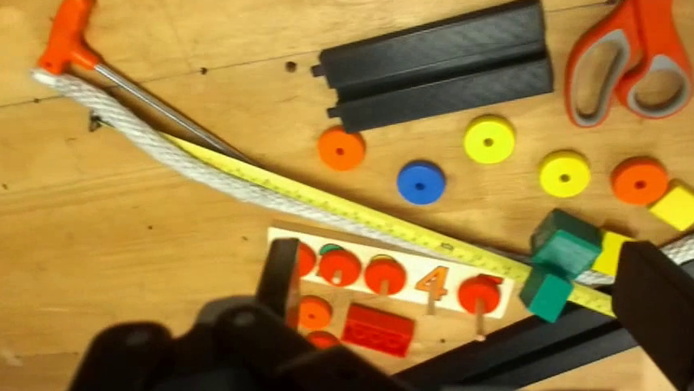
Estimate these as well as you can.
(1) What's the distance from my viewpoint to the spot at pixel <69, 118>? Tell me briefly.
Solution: The camera is 51 centimetres from the spot at pixel <69, 118>.
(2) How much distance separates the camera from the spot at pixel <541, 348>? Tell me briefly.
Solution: The spot at pixel <541, 348> sits about 56 centimetres away.
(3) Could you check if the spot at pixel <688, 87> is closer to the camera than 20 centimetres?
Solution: no
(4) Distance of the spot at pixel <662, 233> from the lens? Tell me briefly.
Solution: Estimated at 47 centimetres.
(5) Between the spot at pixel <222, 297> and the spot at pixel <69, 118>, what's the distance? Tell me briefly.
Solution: Close to 22 centimetres.
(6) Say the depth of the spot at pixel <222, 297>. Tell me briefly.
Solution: It's about 60 centimetres away.
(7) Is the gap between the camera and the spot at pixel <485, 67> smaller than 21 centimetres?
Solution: no
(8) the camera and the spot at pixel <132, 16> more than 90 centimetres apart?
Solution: no
